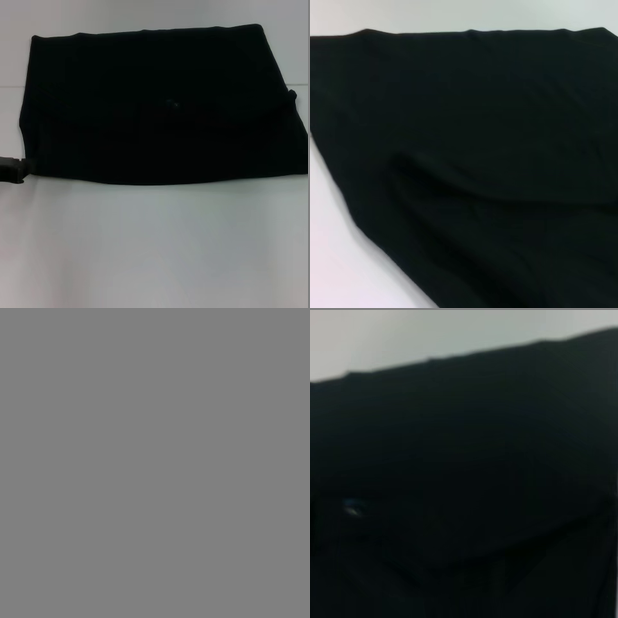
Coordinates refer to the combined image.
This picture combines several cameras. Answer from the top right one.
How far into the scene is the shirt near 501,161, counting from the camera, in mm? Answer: Around 323 millimetres.
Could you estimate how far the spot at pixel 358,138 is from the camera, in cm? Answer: The spot at pixel 358,138 sits about 31.0 centimetres away.
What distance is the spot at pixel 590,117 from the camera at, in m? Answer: The depth is 0.418 metres.
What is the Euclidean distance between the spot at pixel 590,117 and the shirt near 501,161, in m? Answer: It comes to 0.149 metres.
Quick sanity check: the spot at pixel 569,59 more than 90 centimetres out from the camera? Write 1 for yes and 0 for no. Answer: 0
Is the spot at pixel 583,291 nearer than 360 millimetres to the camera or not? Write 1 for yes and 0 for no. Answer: 1
